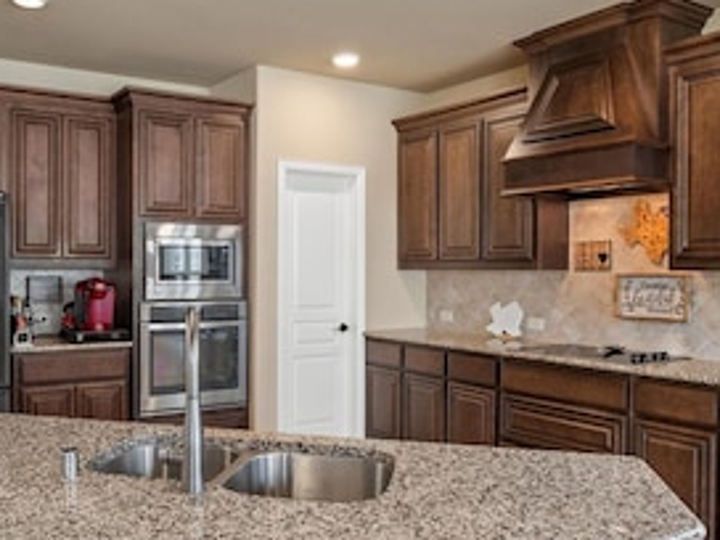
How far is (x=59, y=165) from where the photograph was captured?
4.38m

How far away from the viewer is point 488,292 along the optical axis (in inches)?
204

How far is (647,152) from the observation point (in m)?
3.76

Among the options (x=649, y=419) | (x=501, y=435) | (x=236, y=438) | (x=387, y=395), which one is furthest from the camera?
(x=387, y=395)

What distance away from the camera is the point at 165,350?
4495 mm

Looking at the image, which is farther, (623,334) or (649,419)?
(623,334)

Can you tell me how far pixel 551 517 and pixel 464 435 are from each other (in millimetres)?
3096

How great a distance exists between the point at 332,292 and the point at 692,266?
7.59 ft

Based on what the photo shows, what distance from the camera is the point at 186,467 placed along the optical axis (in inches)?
61.9

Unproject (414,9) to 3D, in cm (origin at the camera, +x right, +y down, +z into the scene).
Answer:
(26, -134, 381)

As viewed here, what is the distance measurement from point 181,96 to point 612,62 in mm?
2465

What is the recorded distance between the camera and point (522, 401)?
4.12m

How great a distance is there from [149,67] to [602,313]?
3234 millimetres

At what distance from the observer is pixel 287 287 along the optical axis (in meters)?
4.94

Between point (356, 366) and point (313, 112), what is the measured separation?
179 centimetres

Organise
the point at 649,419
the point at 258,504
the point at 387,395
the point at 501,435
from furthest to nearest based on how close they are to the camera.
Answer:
the point at 387,395, the point at 501,435, the point at 649,419, the point at 258,504

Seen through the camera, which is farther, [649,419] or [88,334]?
[88,334]

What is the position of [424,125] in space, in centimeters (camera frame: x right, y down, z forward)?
(42, -101, 521)

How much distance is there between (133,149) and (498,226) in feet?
7.59

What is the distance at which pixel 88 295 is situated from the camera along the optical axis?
177 inches

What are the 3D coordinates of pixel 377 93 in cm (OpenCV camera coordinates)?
(10, -128, 540)

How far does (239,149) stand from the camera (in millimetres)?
4804

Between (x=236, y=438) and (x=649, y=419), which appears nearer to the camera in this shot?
(x=236, y=438)
